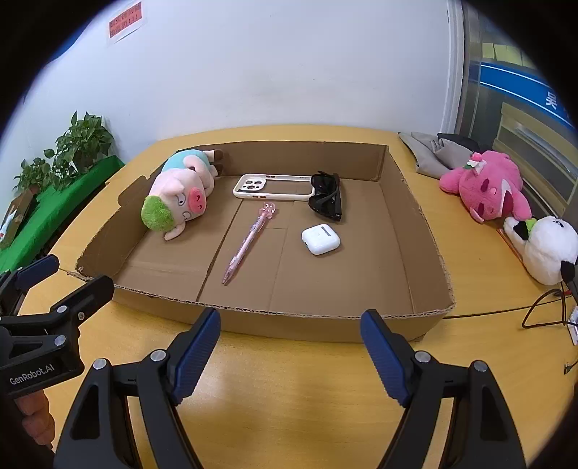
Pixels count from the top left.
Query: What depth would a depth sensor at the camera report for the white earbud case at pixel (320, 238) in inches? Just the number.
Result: 11.3
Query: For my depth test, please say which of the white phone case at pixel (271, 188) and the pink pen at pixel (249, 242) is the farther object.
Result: white phone case
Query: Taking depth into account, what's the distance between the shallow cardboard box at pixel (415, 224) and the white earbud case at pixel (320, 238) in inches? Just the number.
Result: 4.9
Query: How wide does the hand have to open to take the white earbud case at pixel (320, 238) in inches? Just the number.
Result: 1.7
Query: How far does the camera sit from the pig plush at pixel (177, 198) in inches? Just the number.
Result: 11.6
